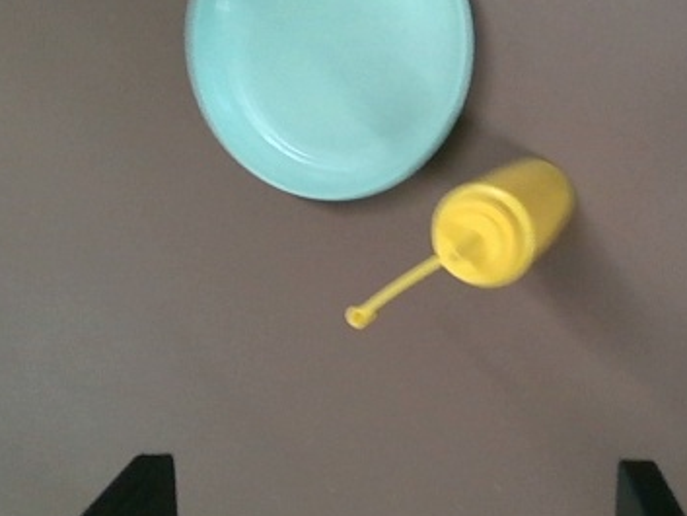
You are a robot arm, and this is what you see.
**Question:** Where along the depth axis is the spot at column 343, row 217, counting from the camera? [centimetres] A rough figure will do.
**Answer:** 53 centimetres

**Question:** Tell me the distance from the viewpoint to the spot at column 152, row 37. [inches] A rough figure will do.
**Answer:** 22 inches

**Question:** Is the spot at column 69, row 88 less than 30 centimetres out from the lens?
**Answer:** no

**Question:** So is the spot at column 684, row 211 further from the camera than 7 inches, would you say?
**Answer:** yes

